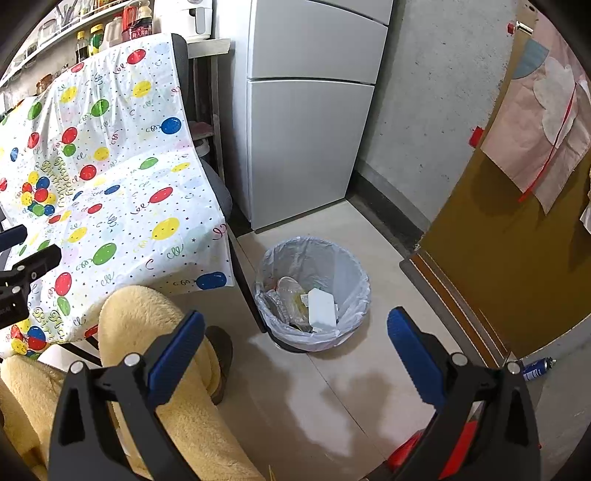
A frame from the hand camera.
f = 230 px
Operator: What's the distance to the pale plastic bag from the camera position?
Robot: Around 64.1 cm
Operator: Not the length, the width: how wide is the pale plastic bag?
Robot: Around 26.1 cm
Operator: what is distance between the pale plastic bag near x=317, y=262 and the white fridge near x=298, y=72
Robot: Around 55.3 cm
